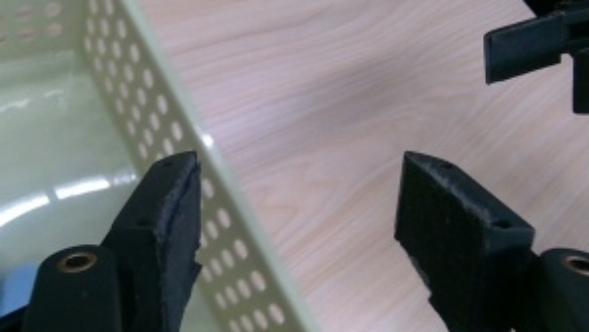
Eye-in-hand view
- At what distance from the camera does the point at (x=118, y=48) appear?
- I'd say 0.212 m.
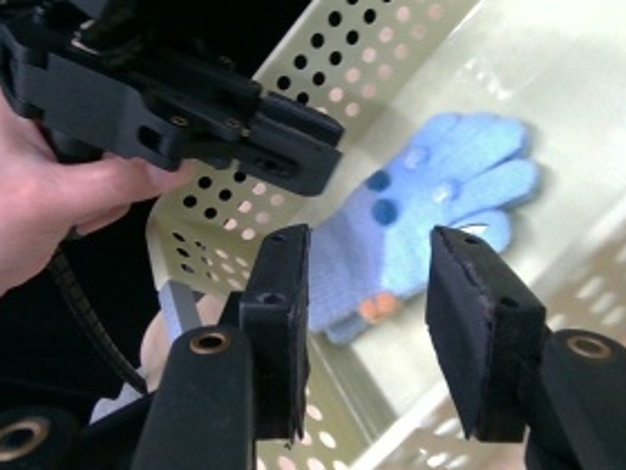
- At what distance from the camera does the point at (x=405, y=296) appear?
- I'd say 0.226 m.
